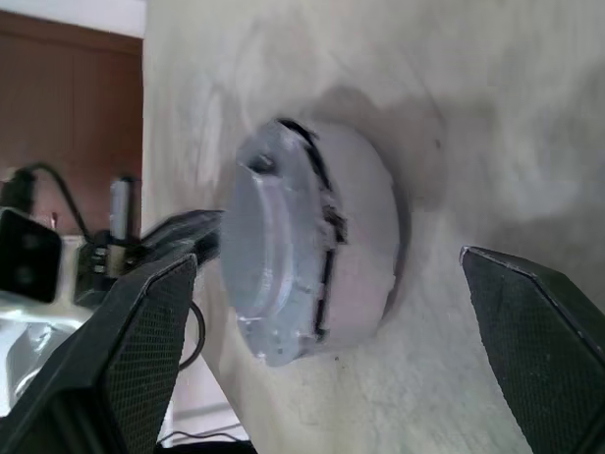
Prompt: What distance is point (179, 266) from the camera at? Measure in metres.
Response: Around 0.087 m.

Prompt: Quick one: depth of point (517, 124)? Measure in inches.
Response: Around 3.6 in.

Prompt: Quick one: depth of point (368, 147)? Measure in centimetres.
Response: Around 12.2 cm.

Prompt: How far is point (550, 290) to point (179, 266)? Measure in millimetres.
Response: Around 74 mm.

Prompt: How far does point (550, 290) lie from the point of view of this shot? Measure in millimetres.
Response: Around 69 mm.

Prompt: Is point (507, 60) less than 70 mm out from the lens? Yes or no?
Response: No.

